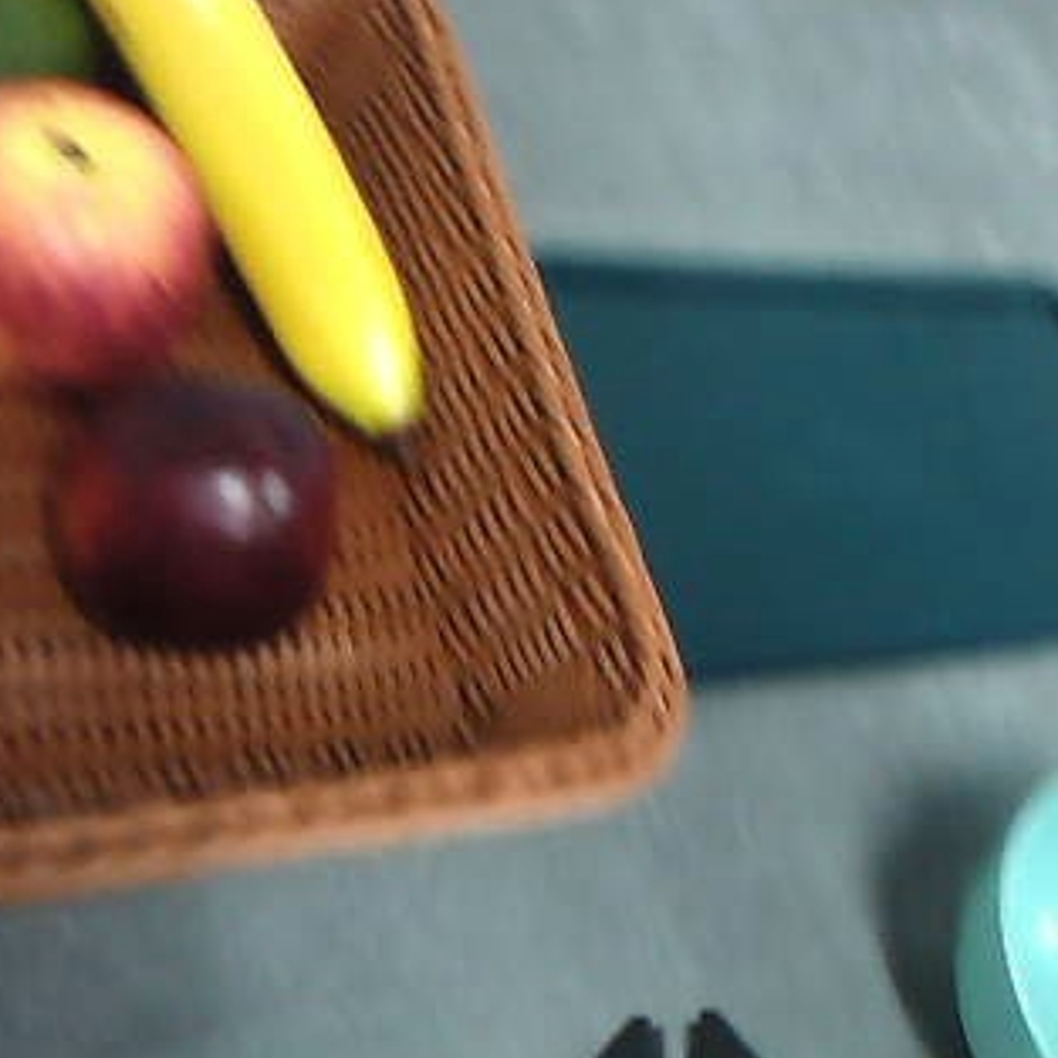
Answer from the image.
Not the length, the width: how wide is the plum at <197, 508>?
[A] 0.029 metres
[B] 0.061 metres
B
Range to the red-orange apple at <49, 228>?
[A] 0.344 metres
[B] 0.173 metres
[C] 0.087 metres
A
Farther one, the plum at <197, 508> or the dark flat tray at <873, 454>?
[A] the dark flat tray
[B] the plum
A
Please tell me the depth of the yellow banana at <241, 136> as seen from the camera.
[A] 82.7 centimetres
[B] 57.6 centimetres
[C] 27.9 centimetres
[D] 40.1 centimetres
D
